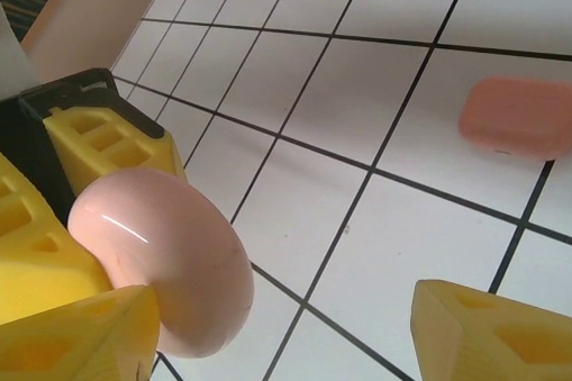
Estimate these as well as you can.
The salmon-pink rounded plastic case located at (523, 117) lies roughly 19.7 cm from the fingertips.
